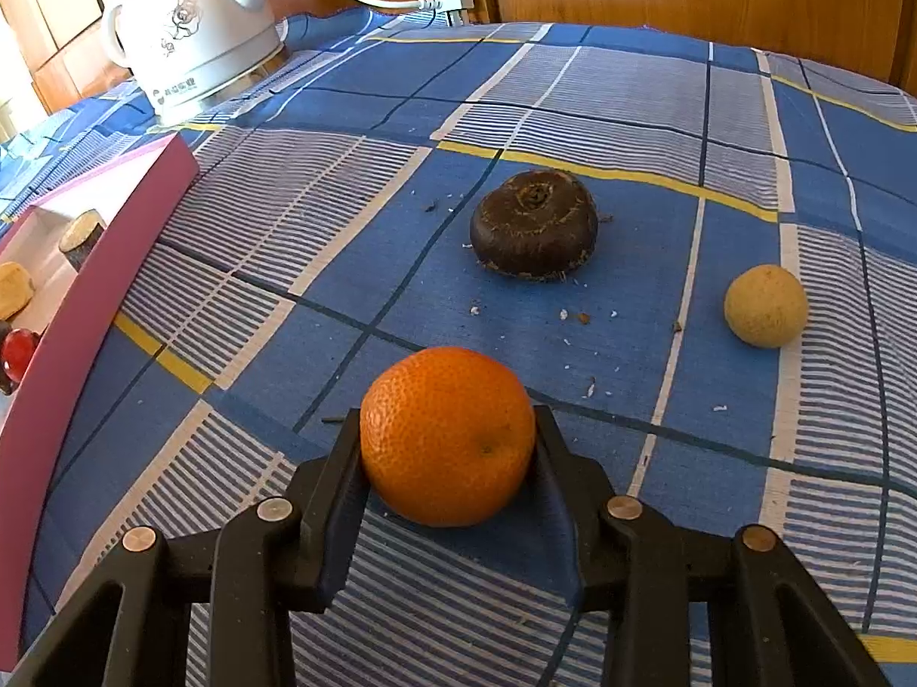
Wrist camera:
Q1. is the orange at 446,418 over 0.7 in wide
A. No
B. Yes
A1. B.

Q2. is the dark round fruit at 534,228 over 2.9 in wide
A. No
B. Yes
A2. A.

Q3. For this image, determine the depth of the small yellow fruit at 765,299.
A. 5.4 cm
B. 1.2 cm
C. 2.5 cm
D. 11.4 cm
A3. D.

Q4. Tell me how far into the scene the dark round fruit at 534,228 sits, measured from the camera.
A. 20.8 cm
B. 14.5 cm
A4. B.

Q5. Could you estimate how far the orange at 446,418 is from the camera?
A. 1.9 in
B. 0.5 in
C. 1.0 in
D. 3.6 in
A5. D.

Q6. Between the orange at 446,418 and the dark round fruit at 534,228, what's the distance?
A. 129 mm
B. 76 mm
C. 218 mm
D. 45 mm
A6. B.

